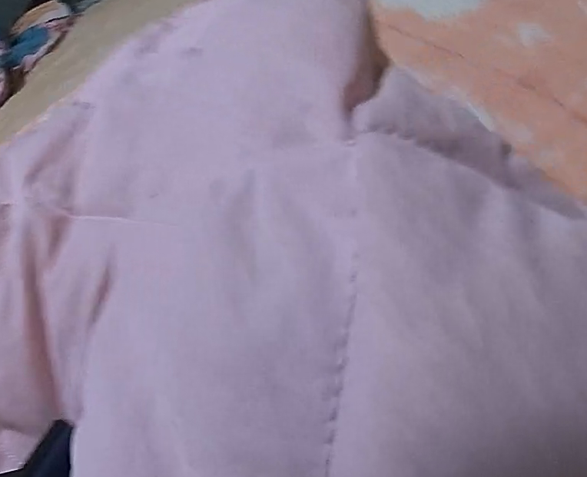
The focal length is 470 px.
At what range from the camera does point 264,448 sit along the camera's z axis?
0.06 meters

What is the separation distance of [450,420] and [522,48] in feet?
0.87

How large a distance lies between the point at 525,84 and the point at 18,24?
1.90m

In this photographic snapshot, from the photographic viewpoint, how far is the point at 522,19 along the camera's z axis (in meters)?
0.27

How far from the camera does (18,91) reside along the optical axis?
979 millimetres

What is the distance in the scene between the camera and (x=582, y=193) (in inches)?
6.55

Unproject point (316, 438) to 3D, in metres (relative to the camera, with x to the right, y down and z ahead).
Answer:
(0.003, 0.026, 0.058)

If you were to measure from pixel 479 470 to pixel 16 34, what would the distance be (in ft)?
6.23

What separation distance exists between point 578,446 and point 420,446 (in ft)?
0.07

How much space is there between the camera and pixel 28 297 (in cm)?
11.4

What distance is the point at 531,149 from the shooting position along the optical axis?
7.53 inches

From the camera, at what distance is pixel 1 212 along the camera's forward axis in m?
0.14

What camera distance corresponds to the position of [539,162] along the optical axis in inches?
7.28

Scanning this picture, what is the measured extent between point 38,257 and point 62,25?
146.1cm

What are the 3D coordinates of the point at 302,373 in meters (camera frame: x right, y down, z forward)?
(0.001, 0.018, 0.063)

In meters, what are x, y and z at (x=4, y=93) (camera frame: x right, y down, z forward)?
(-0.685, -0.380, 0.958)

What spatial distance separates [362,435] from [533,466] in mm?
23

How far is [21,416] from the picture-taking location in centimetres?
10.0
